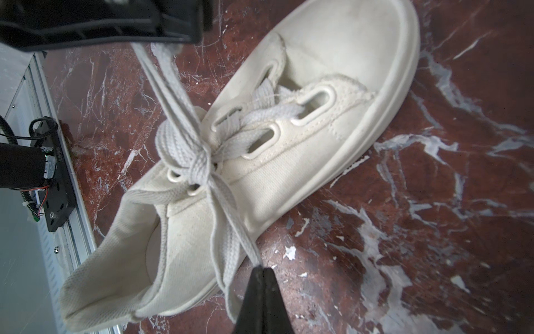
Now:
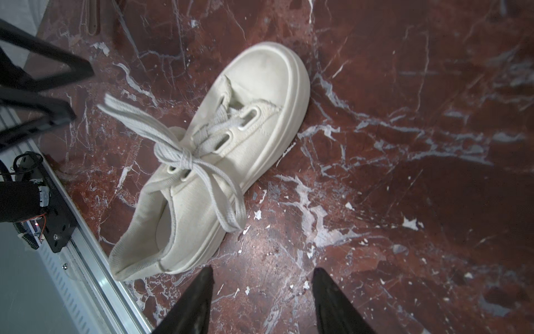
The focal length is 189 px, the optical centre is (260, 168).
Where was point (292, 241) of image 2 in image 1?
[341, 309]
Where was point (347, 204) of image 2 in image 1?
[455, 279]
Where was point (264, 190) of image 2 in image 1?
[306, 219]
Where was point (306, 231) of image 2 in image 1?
[368, 301]
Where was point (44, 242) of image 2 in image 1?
[43, 216]
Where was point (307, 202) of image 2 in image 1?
[376, 255]
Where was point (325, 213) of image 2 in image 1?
[408, 282]
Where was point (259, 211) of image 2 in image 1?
[292, 248]
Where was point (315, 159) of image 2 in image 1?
[402, 188]
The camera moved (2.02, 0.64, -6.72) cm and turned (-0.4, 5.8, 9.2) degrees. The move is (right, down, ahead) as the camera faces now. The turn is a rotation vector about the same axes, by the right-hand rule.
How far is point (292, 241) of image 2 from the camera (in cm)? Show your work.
Same point in image 1: (341, 309)
Lens distortion: small, but non-square pixels can throw off triangulation
Depth ≈ 19.9 cm
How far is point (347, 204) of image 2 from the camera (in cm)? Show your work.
Same point in image 1: (455, 279)
Lens distortion: small, but non-square pixels can throw off triangulation
Depth ≈ 18.3 cm
